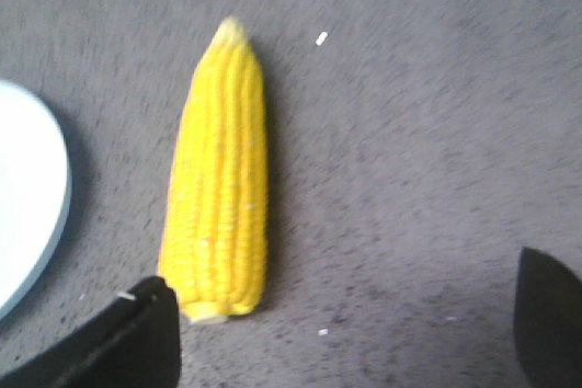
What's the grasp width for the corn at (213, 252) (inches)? That'd be about 1.9 in.
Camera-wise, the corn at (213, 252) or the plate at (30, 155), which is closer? The corn is the nearer one.
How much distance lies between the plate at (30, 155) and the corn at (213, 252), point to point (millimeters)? Close to 162 mm.
